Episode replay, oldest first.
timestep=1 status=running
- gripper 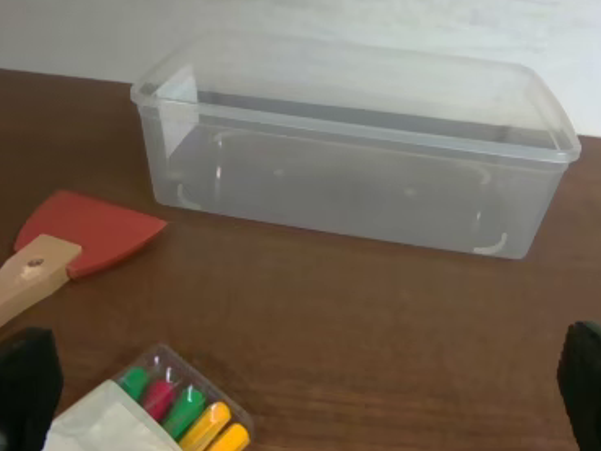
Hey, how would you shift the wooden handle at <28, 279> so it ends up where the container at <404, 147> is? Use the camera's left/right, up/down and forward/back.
23.7 cm to the right; 8.2 cm up; 2.5 cm forward
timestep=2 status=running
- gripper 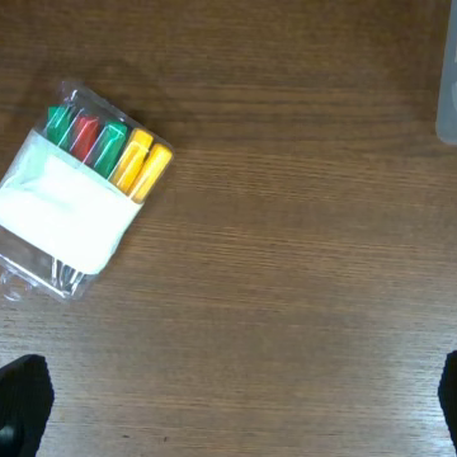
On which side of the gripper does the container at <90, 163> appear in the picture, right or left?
Left
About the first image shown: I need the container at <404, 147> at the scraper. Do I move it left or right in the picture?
Left
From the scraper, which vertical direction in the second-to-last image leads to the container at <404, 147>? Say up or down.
Up
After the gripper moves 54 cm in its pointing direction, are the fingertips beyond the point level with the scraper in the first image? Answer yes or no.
Yes
